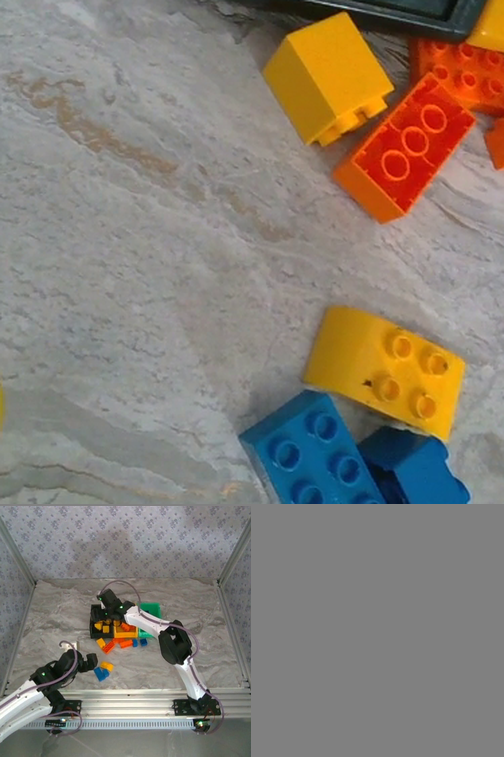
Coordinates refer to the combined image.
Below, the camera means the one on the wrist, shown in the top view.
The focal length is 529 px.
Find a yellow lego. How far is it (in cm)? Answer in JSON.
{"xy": [384, 370], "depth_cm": 19.4}
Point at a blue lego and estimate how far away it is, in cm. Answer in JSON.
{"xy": [315, 461], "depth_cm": 17.7}
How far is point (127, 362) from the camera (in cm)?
18.5
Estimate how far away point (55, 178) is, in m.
0.194
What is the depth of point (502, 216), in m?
0.254
